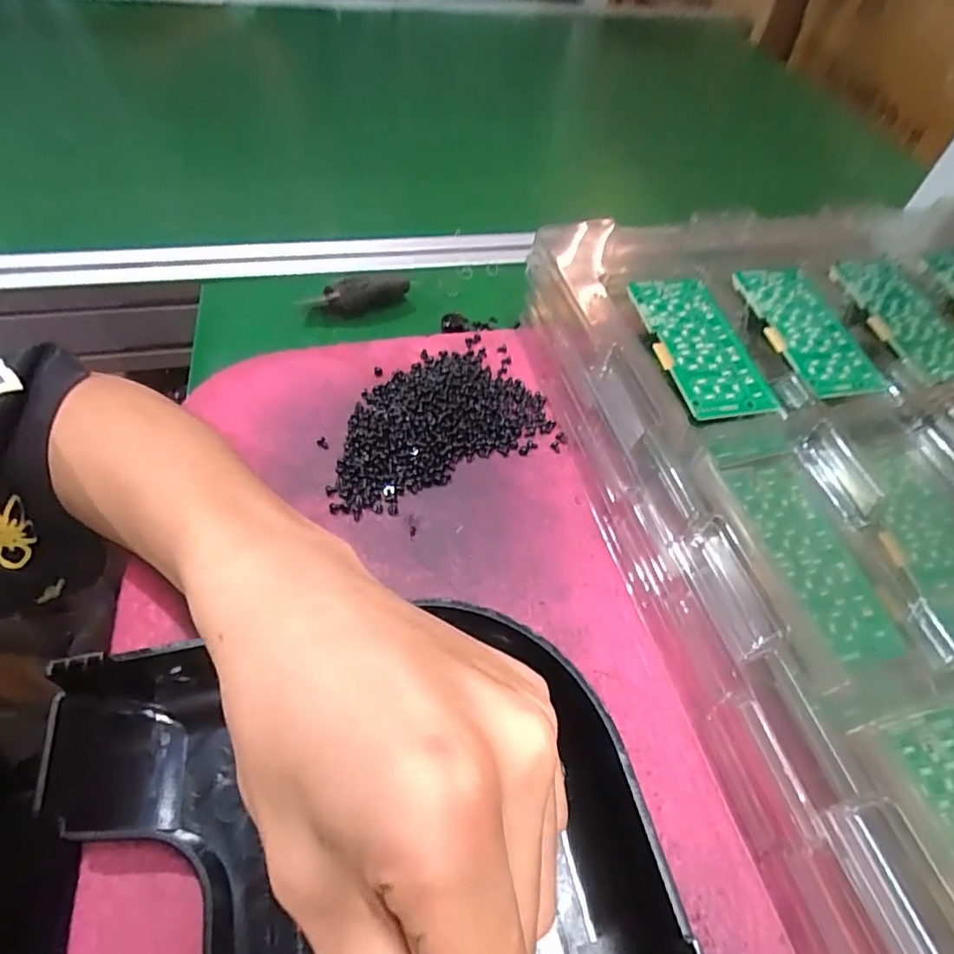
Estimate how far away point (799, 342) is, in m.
0.304
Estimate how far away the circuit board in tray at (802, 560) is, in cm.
24.6
